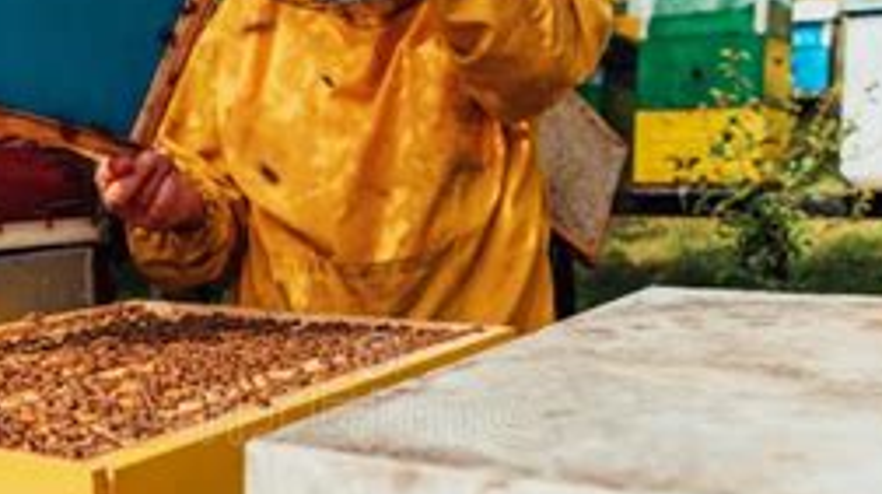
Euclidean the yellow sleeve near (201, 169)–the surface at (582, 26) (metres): 0.56
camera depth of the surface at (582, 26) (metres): 2.34
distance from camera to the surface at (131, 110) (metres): 2.28
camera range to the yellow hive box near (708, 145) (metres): 4.98
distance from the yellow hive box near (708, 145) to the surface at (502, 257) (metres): 2.76
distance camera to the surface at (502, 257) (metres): 2.44
